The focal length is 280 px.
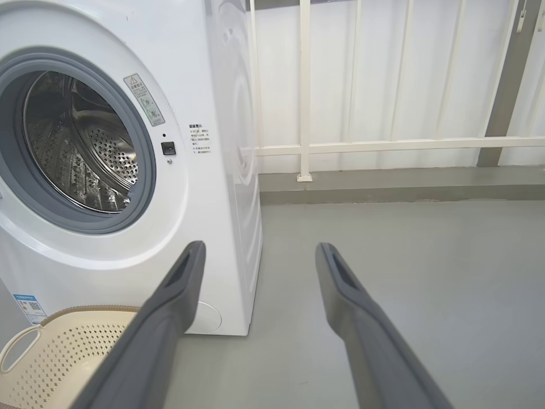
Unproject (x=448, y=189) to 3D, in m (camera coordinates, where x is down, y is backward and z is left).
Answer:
(-0.061, -1.182, -0.710)

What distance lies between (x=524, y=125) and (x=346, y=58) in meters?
0.746

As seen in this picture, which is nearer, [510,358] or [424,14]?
[510,358]

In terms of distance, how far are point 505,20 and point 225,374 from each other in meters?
1.440

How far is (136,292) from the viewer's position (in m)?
0.578

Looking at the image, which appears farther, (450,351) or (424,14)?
(424,14)

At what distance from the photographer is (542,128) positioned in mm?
1119

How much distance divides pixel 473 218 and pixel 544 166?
489 mm

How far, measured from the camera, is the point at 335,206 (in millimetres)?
1220

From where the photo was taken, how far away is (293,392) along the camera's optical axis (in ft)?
1.719

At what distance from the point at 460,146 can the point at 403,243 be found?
55.4 centimetres

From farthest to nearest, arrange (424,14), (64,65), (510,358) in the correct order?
(424,14) > (510,358) > (64,65)

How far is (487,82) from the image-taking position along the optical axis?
3.670 feet

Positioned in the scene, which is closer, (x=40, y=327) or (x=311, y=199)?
(x=40, y=327)

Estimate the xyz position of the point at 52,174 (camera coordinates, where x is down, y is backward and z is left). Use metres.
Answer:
(-0.067, -0.590, 0.495)

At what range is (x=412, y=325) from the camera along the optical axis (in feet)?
2.131

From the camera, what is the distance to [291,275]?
0.831 metres

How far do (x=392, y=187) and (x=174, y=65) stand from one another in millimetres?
1038

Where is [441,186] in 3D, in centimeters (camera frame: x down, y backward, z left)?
(-7.4, -117.1, -67.7)

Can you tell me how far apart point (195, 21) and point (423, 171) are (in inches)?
48.57

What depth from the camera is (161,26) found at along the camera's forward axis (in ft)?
1.177

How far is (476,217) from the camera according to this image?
106.7 centimetres

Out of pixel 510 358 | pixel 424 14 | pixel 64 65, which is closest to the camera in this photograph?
pixel 64 65
